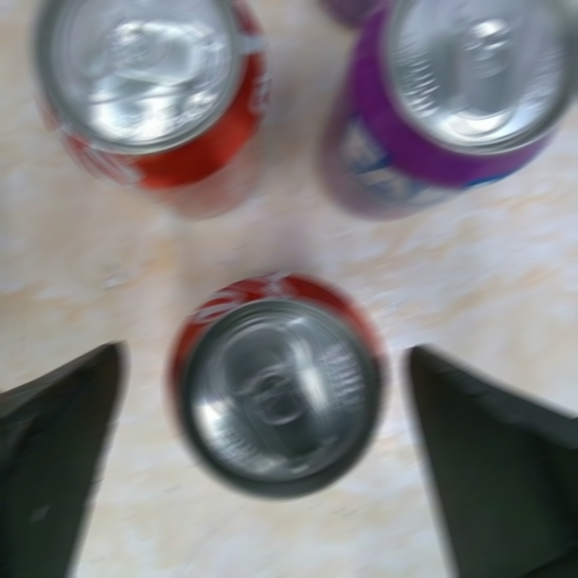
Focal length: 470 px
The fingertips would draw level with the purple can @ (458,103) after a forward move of 3.6 cm.
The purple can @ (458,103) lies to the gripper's right.
